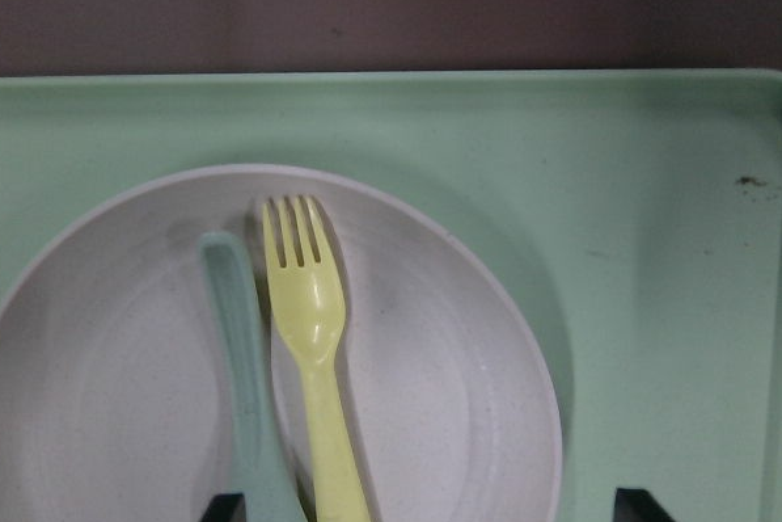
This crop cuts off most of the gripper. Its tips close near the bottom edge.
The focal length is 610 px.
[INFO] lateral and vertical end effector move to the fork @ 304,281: 38 mm to the left; 54 mm up.
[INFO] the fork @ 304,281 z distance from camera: 209 mm.
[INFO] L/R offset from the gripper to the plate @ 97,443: 115 mm to the left.
